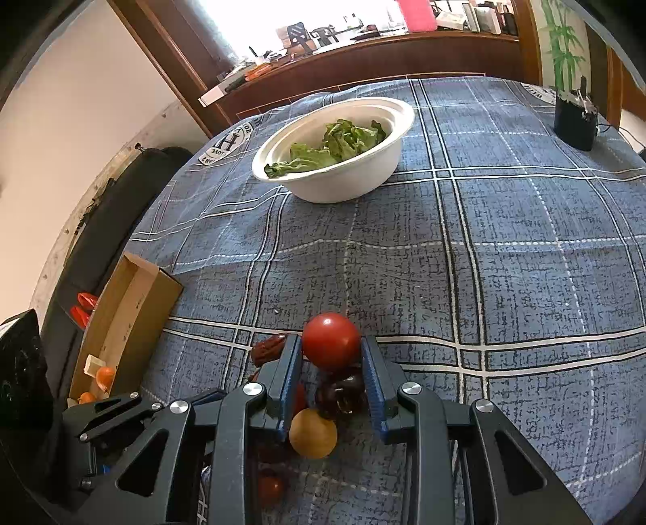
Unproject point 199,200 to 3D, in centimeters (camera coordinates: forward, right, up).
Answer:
(34.8, -20.8, 12.4)

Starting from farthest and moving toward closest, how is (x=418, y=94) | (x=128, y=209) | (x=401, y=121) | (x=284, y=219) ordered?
(x=128, y=209) → (x=418, y=94) → (x=284, y=219) → (x=401, y=121)

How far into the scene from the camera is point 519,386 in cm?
9.1

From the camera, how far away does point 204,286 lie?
22.2 centimetres

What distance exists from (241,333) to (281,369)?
98mm

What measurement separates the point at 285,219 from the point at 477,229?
0.160 metres

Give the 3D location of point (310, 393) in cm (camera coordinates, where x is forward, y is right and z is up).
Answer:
(13.4, -1.1, -6.7)

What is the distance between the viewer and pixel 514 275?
0.121m

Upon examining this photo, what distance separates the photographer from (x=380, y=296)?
0.148 m

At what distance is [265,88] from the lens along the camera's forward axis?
64.7 cm

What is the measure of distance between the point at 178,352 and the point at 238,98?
987 mm

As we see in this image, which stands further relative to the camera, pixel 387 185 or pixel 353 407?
pixel 387 185

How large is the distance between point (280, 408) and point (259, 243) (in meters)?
0.174

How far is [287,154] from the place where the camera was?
226 mm

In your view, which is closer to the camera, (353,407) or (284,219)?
(353,407)

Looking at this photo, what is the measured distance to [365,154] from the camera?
0.148 meters

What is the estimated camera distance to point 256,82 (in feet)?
2.065

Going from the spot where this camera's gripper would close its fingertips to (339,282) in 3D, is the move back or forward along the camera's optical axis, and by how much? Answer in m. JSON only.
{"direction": "forward", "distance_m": 0.035}

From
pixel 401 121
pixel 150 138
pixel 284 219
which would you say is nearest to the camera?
pixel 401 121

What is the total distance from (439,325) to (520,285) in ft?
0.192

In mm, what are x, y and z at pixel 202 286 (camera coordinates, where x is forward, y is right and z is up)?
(223, -125, -9)

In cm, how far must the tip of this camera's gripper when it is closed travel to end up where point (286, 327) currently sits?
4.6

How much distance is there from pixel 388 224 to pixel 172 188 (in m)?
0.435

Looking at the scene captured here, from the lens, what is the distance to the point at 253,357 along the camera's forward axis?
143 mm

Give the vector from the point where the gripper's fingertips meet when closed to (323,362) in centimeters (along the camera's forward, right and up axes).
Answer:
(-1.4, -0.4, -0.4)

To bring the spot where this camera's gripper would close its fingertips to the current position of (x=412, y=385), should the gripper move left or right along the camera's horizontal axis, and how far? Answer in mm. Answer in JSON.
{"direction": "right", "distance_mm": 29}
